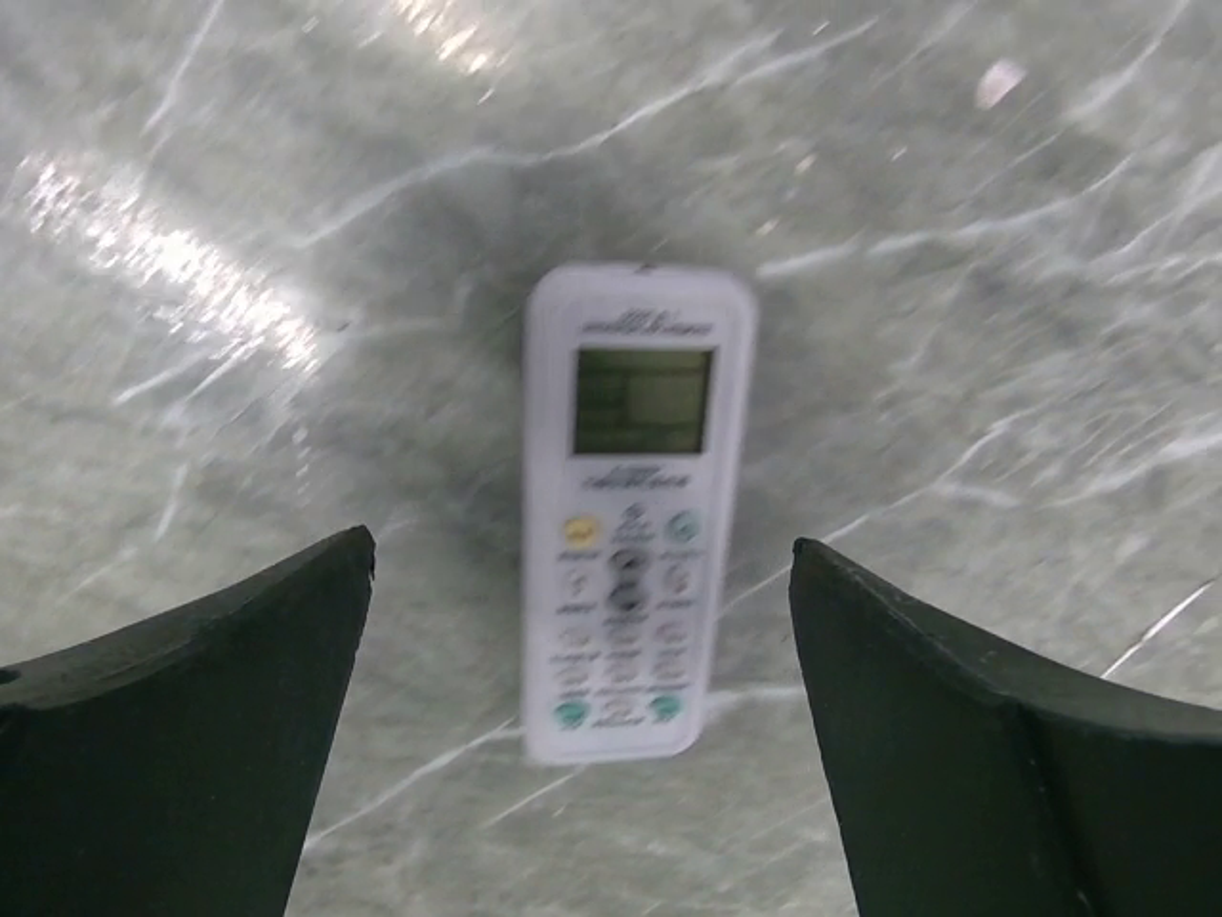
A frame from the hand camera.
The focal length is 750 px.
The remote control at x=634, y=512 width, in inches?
1.9 inches
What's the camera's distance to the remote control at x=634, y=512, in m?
0.174 metres
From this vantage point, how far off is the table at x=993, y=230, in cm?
18.4 centimetres
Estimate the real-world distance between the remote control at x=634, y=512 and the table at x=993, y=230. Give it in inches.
4.5 inches
